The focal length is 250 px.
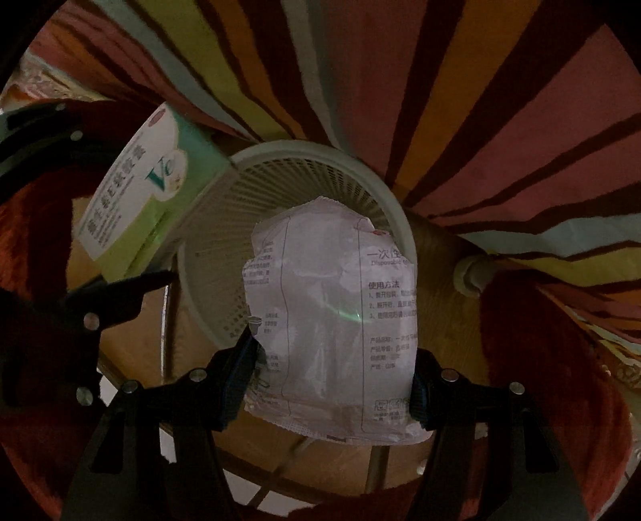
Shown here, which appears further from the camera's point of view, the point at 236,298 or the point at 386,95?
the point at 236,298

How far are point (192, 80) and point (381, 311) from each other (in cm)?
17.3

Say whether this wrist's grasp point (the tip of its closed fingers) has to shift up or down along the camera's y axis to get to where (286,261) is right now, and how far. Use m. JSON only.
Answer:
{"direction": "up", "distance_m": 0.038}

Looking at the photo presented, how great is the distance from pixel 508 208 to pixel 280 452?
31.59 inches

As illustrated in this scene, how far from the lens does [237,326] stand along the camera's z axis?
28.2 centimetres

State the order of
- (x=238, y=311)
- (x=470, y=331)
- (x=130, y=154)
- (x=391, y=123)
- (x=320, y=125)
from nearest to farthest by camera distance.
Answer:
(x=130, y=154) → (x=391, y=123) → (x=320, y=125) → (x=238, y=311) → (x=470, y=331)

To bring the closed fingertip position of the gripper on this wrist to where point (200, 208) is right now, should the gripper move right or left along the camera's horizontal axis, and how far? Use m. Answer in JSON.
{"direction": "left", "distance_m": 0.049}

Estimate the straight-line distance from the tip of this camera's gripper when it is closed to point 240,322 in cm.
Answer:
19.4

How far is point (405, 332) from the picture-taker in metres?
0.079

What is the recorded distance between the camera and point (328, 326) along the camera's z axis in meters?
0.084

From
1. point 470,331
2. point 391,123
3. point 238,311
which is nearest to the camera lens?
point 391,123

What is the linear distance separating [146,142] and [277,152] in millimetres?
139

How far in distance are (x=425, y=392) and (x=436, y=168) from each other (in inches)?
4.36

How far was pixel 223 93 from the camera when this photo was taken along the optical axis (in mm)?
121

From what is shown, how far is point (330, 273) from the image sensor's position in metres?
0.085

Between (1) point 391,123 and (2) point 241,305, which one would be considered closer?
(1) point 391,123

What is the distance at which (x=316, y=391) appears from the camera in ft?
0.265

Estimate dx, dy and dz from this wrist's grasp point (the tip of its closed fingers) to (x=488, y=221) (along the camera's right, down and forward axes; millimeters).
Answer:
(114, -67, 12)

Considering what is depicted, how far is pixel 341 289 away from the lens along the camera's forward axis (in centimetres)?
8.4

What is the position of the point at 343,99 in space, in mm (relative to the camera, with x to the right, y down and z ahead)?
(9, -73, 91)

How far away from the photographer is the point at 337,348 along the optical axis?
8.2 centimetres

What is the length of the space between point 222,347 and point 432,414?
0.824 feet

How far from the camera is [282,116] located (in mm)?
142

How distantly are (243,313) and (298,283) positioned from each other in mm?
237

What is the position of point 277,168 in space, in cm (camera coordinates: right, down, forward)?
(-4.6, -9.5, 22.8)

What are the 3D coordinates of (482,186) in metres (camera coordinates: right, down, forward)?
(0.083, -0.040, 0.104)

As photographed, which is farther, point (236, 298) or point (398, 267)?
point (236, 298)
